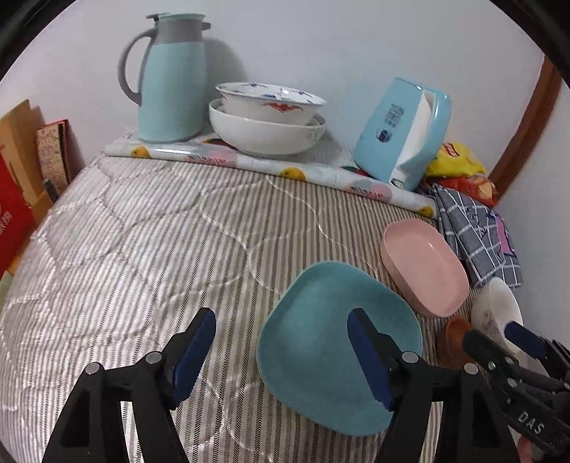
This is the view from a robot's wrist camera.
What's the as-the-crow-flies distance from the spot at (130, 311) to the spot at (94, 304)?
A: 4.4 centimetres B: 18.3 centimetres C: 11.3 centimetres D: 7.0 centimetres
A
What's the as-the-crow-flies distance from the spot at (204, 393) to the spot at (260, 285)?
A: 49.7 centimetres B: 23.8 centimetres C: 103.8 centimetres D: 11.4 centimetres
D
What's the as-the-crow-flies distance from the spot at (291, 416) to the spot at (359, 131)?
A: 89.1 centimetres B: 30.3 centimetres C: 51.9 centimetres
C
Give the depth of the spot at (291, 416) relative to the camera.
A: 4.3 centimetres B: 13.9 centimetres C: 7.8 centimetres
B
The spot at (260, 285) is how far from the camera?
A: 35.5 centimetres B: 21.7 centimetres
B
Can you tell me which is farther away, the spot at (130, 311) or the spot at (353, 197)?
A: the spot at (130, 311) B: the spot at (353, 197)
B
